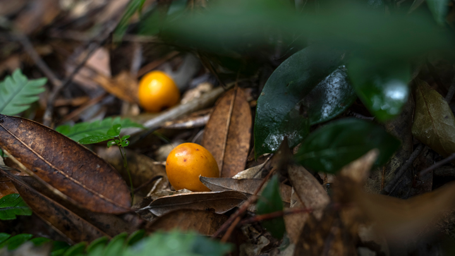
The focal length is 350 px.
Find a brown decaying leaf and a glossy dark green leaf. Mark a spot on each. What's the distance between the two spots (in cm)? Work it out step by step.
Brown decaying leaf: pixel (87, 215), depth ≈ 21.1 cm
Glossy dark green leaf: pixel (289, 96), depth ≈ 22.3 cm
Difference across the image ≈ 14.5 cm
Depth difference = 22.3 - 21.1 = 1.2 cm
Distance = √(difference across the image² + depth difference²) = √(14.5² + 1.2²) = 14.5 cm
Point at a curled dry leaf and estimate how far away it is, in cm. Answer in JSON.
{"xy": [197, 202], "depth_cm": 22.9}
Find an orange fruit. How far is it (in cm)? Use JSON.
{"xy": [190, 167], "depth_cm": 23.8}
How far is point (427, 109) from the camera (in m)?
0.23
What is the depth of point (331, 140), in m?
0.17
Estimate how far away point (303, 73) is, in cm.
22.4
